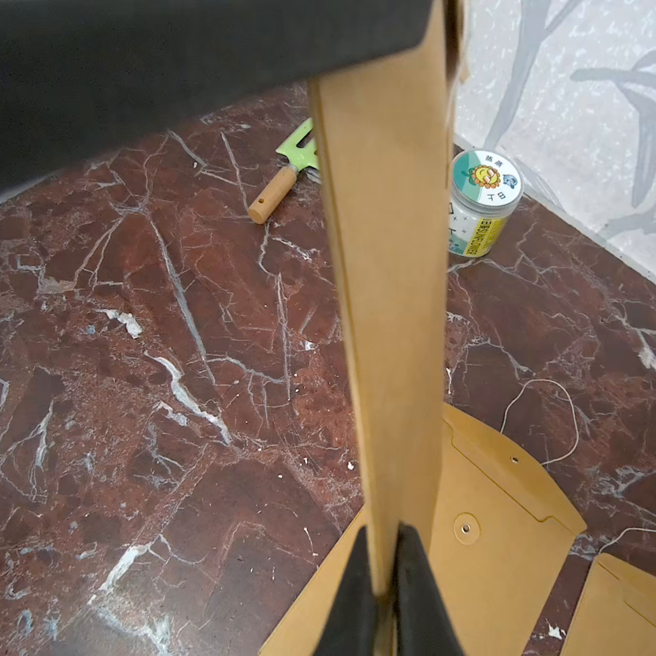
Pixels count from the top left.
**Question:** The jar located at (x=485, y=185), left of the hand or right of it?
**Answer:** right

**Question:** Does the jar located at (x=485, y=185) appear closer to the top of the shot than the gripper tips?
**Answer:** yes

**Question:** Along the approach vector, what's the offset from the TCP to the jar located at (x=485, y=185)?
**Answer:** about 0.359 m

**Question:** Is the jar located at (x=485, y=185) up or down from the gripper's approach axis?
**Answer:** up

